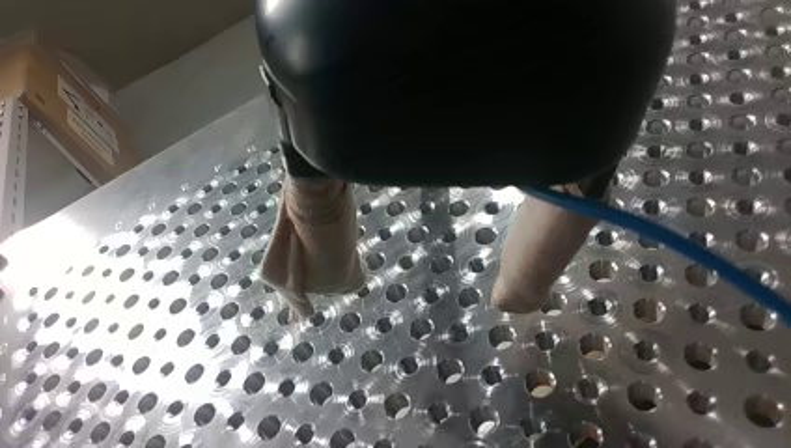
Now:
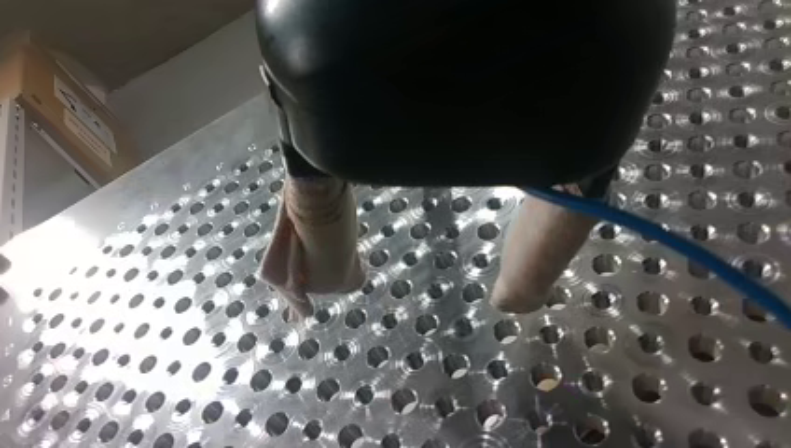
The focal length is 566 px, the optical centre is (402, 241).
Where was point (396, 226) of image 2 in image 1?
[393, 230]
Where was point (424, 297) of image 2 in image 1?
[419, 301]
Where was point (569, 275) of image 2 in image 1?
[566, 281]
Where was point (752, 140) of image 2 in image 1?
[752, 148]
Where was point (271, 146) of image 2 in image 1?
[270, 147]
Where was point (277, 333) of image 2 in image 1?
[271, 335]
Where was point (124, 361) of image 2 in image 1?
[117, 361]
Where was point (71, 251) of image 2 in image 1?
[68, 250]
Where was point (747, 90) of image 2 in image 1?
[747, 97]
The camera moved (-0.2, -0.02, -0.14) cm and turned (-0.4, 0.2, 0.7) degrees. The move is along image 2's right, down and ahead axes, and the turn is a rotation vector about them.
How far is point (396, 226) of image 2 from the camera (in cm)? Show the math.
In image 1: (393, 230)
Lens distortion: small
Without the rotation = (393, 230) rotated by (0.4, -0.2, -0.7) degrees = (391, 226)
Shift in x = 391 - 396 = -5 px, too small to triangulate
Estimated depth ≈ 23.2 cm
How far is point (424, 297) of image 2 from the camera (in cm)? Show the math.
In image 1: (419, 301)
Lens distortion: small
Without the rotation = (419, 301) rotated by (0.4, -0.2, -0.7) degrees = (418, 297)
Shift in x = 418 - 424 = -6 px, too small to triangulate
Estimated depth ≈ 20.4 cm
